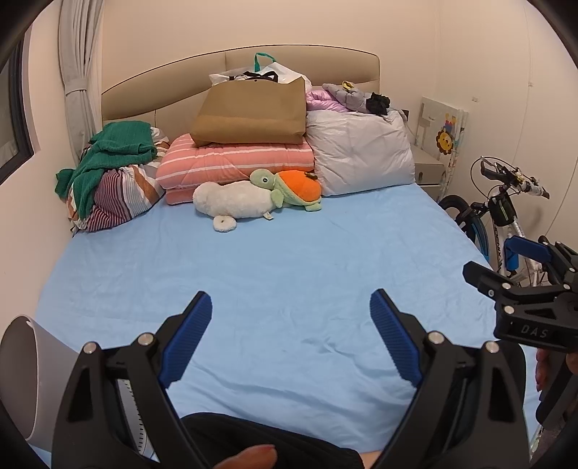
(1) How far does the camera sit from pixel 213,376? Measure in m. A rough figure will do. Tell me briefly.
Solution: The z-distance from the camera to pixel 213,376 is 0.36 metres.
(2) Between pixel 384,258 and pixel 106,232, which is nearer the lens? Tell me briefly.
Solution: Measured from the camera, the closer of pixel 106,232 and pixel 384,258 is pixel 384,258.
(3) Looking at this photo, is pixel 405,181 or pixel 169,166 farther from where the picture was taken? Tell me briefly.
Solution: Of the pair pixel 405,181 and pixel 169,166, the one farther out is pixel 405,181.
